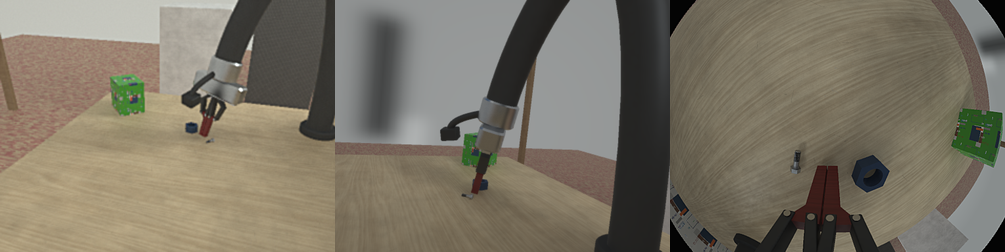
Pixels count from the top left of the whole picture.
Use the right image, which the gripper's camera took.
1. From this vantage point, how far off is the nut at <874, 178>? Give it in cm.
About 11.4 cm.
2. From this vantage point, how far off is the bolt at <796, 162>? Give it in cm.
About 10.1 cm.
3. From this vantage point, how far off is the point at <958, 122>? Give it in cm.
About 13.3 cm.
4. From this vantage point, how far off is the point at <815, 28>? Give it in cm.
About 9.1 cm.
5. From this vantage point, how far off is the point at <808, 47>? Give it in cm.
About 9.4 cm.
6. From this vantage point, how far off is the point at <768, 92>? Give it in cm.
About 9.5 cm.
